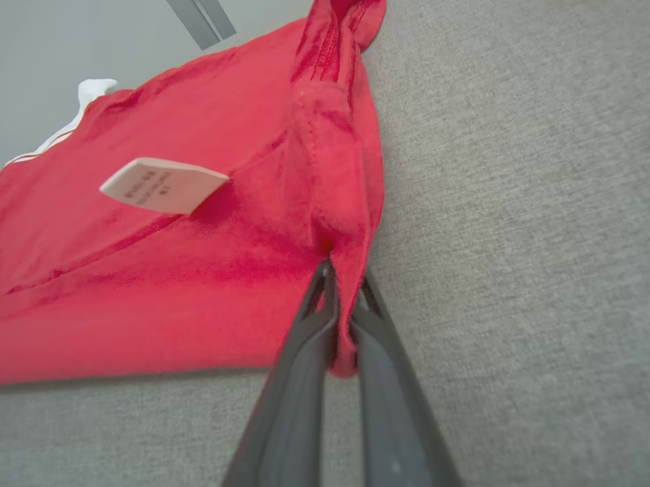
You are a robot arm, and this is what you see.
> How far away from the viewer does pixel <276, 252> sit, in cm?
13.6
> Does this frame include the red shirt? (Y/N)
Y
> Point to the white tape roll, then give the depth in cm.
not in this picture
